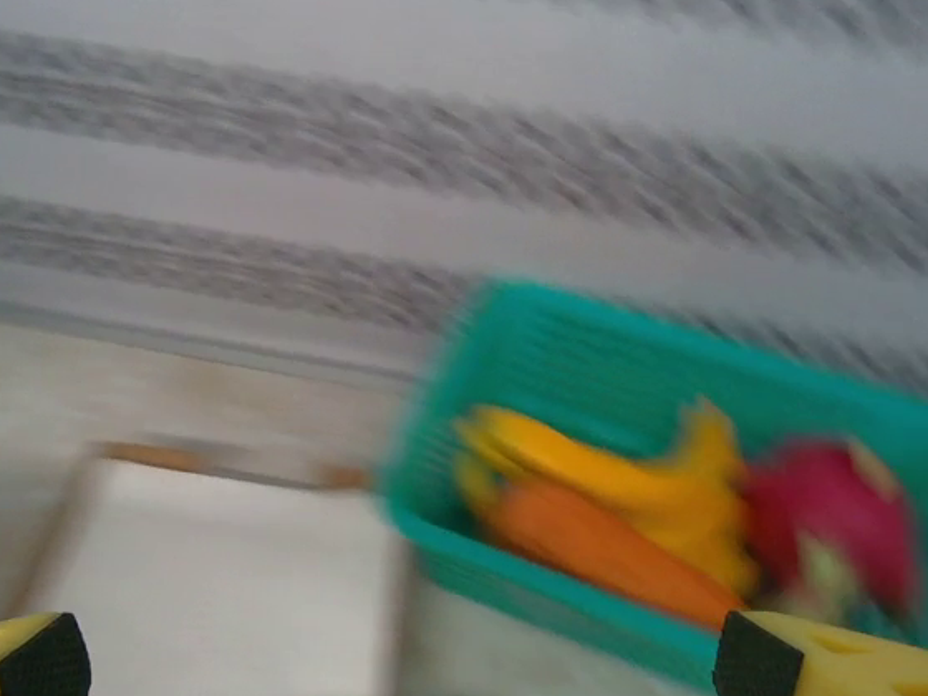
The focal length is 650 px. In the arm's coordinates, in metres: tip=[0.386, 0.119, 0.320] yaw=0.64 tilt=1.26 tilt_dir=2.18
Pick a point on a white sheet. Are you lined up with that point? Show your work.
White sheet: pixel (203, 559)
Going straight down, the gripper lands: below the picture
Error right in the picture ≈ -0.102 m
Error up in the picture ≈ 0.182 m
Picture right, in the arm's axes = (cos(yaw), sin(yaw)) = (cos(0.64), sin(0.64)) = (0.802, 0.597)
Picture up, in the arm's axes = (-sin(yaw), cos(yaw)) = (-0.597, 0.802)
Move = error right · picture right + error up · picture up = -0.102 · (0.802, 0.597) + 0.182 · (-0.597, 0.802) = (-0.190, 0.085) m
Goal = tip + move = (0.386, 0.119) + (-0.190, 0.085) = (0.196, 0.204) m
Distance to move = √((-0.190)² + 0.085²) = 0.208 m
Lined up (within 0.02 m)? 0.208 ≥ 0.02, so no
